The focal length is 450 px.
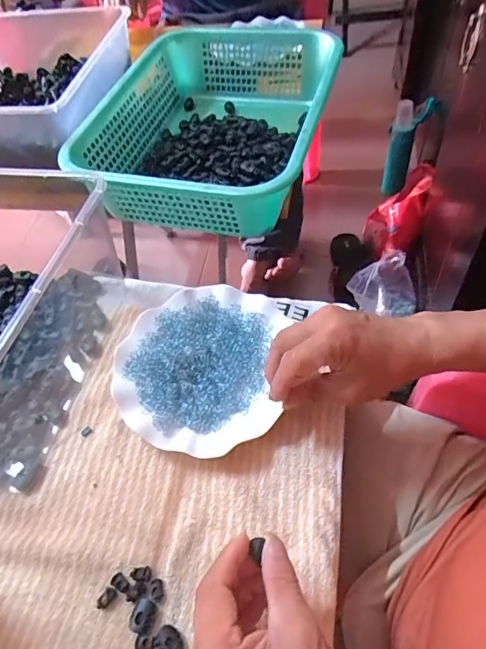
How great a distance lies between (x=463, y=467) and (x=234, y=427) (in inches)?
8.84

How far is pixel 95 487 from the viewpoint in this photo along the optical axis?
400 millimetres

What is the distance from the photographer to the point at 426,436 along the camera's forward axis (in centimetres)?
45.8

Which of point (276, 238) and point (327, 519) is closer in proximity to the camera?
point (327, 519)

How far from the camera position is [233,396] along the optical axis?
1.382 feet

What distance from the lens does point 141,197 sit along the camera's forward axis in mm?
547

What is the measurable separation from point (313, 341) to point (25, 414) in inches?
11.78

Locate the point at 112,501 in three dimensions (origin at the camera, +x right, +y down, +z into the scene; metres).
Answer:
(-0.114, 0.155, 0.391)

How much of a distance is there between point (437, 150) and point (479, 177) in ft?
0.649

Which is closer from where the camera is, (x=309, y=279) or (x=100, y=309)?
(x=100, y=309)

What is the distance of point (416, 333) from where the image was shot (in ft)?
1.162

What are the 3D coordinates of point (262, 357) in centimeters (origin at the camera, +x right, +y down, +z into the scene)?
(1.9, 3.3, 44.4)

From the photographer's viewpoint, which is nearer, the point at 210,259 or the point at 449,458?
the point at 449,458

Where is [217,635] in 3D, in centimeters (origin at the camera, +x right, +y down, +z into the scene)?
(-1.4, 17.3, 24.7)

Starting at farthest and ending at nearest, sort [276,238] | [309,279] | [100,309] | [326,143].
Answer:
[326,143] > [309,279] > [276,238] > [100,309]

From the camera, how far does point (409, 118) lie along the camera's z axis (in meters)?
1.151

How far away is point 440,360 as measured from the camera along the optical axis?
34.9 centimetres

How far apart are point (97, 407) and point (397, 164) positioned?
3.792ft

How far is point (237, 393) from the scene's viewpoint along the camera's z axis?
423 mm

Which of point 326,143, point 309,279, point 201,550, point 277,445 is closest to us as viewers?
point 201,550

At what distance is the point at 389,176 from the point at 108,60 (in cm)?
92.1

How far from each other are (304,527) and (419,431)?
17.6 centimetres

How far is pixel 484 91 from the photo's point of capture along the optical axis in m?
1.040
